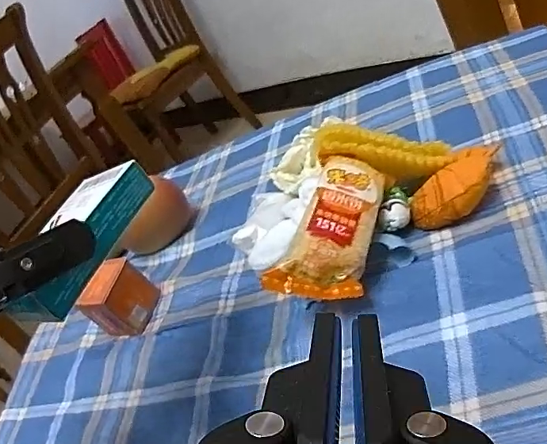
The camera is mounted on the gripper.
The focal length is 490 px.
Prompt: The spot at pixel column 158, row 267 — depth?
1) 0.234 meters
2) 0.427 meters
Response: 2

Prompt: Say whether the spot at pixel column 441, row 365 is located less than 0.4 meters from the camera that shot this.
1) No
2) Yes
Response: 2

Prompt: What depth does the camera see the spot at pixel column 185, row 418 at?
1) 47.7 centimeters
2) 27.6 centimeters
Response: 2

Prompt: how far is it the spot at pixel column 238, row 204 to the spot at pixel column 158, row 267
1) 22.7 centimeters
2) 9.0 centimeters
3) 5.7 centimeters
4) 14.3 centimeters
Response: 2

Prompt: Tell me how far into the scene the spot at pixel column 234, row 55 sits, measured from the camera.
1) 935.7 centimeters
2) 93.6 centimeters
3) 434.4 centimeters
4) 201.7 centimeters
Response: 4

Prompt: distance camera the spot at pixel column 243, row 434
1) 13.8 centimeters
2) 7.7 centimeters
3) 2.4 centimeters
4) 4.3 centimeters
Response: 2

